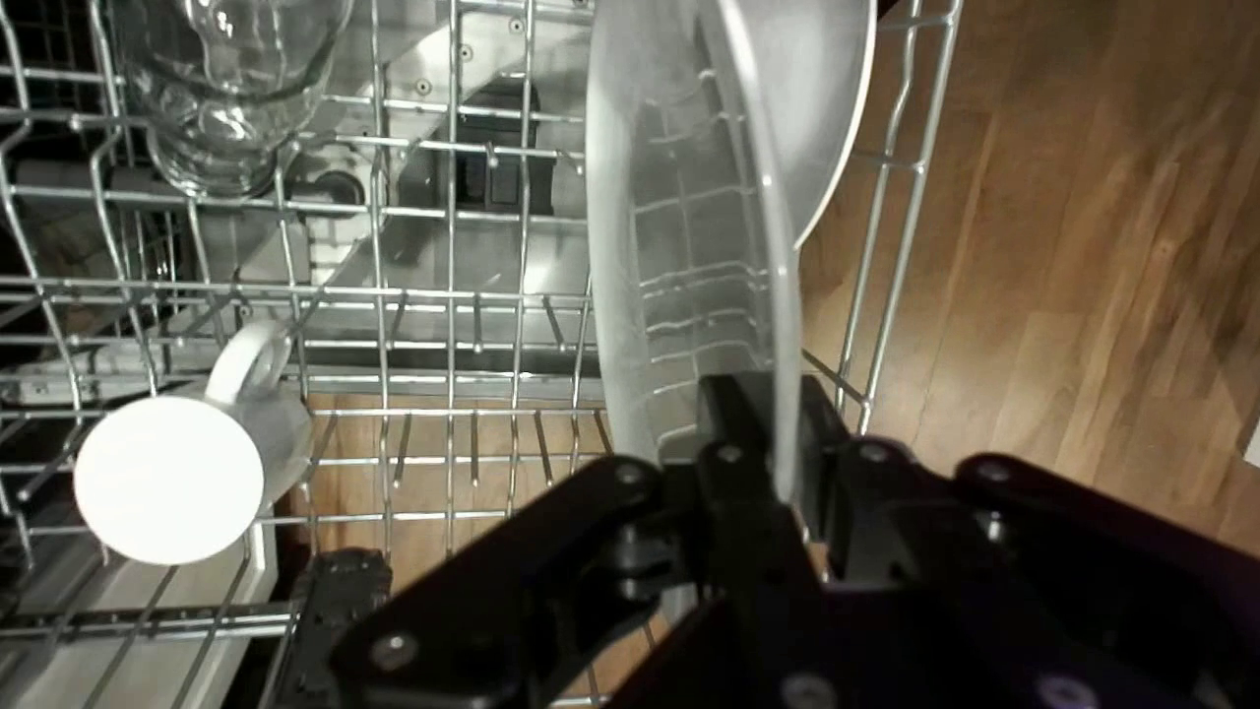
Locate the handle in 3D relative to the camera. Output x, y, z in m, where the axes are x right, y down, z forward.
(-0.190, 0.002, 0.358)
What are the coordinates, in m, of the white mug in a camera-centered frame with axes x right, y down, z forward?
(-0.210, 0.047, 0.340)
